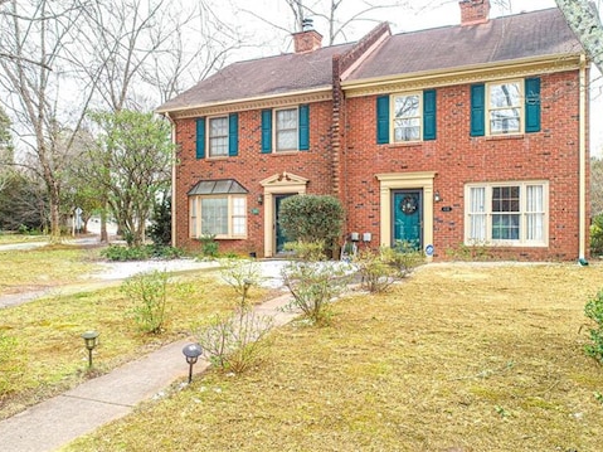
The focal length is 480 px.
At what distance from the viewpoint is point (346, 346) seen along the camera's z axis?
173 inches

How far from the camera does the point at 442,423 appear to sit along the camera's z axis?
9.32 ft

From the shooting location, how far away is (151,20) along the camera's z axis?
15.2 metres

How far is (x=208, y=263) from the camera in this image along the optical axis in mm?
12575

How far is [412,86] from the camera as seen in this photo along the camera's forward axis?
13.3 m

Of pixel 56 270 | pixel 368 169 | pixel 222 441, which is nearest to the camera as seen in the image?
pixel 222 441

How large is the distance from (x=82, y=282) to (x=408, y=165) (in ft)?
28.6

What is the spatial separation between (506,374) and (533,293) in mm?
3934

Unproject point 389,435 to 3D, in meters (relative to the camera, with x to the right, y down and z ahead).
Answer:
(0.48, 1.15, 2.69)

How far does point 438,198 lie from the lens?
1299 centimetres

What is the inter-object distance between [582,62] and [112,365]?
11971 mm

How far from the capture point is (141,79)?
23711 mm

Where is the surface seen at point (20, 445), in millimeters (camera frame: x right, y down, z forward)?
(-1549, 1209, 2607)

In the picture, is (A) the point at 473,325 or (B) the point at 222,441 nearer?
(B) the point at 222,441

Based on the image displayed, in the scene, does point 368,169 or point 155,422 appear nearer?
point 155,422

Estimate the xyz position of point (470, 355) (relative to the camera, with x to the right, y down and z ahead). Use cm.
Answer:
(140, 108, 408)

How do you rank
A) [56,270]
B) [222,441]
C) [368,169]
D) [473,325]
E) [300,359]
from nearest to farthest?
[222,441] → [300,359] → [473,325] → [56,270] → [368,169]

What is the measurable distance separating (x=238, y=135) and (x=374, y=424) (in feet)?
43.9

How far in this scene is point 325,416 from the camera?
2930 millimetres

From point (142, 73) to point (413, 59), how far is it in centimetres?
1362

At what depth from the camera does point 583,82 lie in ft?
37.9

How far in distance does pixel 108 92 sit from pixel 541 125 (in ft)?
61.5
